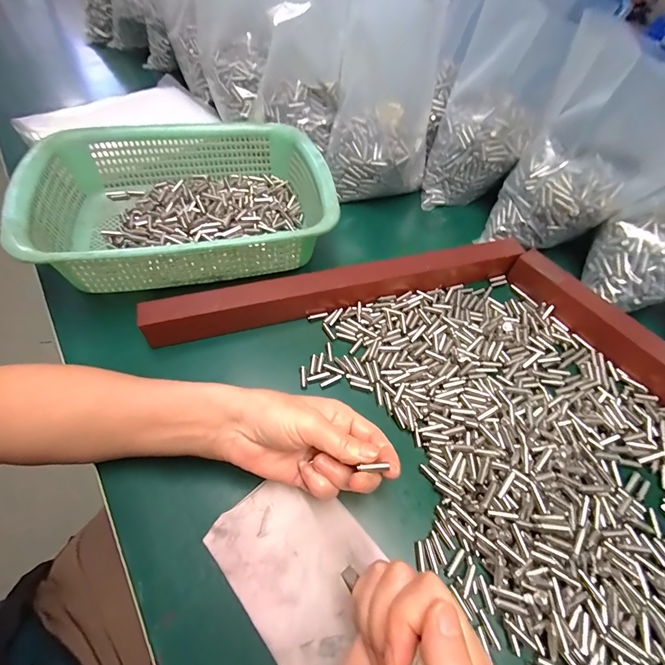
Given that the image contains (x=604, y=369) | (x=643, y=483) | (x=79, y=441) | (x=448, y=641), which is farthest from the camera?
(x=604, y=369)

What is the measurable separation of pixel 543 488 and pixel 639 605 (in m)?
0.087

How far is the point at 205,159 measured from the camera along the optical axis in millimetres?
452

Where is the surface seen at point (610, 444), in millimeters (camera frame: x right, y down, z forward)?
(235, 94, 299)

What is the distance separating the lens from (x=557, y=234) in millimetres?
409

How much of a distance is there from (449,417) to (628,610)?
0.523ft

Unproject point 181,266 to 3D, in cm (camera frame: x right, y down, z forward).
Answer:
(-14.3, -6.3, 33.7)

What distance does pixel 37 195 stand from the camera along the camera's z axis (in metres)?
0.342

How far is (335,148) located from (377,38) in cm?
11.9

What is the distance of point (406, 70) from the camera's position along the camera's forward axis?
1.422 feet

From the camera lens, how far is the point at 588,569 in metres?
0.247

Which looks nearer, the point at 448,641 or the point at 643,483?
the point at 448,641

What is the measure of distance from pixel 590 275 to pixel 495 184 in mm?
169

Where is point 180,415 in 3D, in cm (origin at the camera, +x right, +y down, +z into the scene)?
(-10.5, 5.8, 24.7)

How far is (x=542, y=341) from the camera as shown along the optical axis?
361 millimetres

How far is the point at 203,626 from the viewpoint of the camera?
22.8cm

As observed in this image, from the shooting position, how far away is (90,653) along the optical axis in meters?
0.346

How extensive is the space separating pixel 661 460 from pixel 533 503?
135 mm

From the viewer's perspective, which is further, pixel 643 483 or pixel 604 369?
pixel 604 369

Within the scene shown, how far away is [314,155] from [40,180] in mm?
280

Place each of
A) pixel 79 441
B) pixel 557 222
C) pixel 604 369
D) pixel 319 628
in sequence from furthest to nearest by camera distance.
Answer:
pixel 557 222 > pixel 604 369 > pixel 79 441 > pixel 319 628

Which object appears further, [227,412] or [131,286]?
[131,286]

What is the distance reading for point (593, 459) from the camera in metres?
0.289
